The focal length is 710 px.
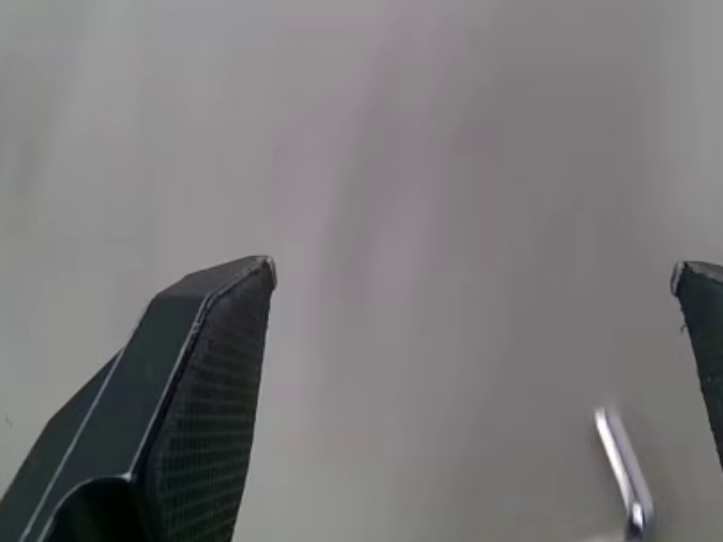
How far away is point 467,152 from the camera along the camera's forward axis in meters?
0.176

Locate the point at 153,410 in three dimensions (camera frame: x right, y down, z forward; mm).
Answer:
(-19, 12, 64)

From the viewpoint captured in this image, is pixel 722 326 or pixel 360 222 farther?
pixel 360 222

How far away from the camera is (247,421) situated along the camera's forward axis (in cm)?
8.8

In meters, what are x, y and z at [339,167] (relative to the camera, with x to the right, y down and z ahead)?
(-0.006, -0.028, 0.190)

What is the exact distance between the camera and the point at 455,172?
17.6cm

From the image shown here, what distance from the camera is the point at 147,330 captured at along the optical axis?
7.2 centimetres

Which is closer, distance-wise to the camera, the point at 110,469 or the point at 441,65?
the point at 110,469

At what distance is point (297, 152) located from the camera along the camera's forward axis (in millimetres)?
197

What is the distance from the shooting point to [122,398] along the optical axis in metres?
0.065

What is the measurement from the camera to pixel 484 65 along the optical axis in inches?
7.12

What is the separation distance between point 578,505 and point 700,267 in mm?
63

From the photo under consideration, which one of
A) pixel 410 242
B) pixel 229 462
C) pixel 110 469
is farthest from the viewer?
pixel 410 242

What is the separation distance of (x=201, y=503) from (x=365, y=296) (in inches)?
4.18

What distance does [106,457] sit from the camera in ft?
0.197

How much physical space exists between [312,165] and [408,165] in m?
0.028

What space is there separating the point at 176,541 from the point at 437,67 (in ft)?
0.492

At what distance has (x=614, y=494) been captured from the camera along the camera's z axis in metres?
0.136

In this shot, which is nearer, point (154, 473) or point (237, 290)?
point (154, 473)

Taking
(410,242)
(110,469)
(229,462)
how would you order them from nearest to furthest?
1. (110,469)
2. (229,462)
3. (410,242)

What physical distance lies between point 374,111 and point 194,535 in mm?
141

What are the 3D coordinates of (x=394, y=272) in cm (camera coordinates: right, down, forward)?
(0.8, 0.0, 17.4)

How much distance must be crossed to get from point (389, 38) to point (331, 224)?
0.056 meters
